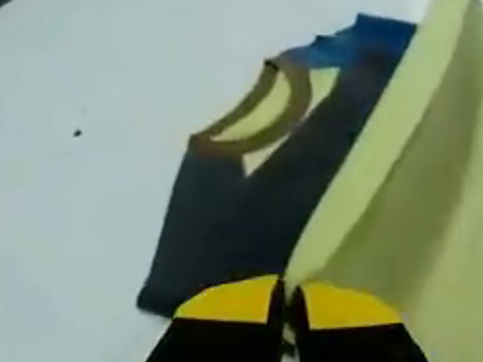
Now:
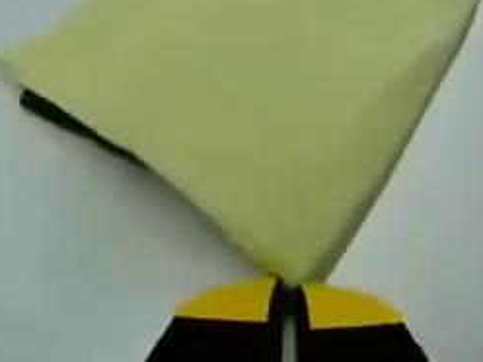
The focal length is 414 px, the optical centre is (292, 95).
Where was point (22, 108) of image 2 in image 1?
hidden
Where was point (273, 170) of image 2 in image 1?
out of view
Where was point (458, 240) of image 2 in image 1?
out of view
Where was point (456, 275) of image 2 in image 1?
out of view
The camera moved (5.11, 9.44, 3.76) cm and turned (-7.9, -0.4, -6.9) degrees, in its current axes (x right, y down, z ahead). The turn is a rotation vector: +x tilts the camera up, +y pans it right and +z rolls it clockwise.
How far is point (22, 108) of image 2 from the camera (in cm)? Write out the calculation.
Same point in image 1: hidden, so can't triangulate
Depth by eye ~ 18.2 cm
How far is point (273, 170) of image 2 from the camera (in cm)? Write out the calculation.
Same point in image 1: out of view, so can't triangulate
Depth by eye ~ 14.9 cm
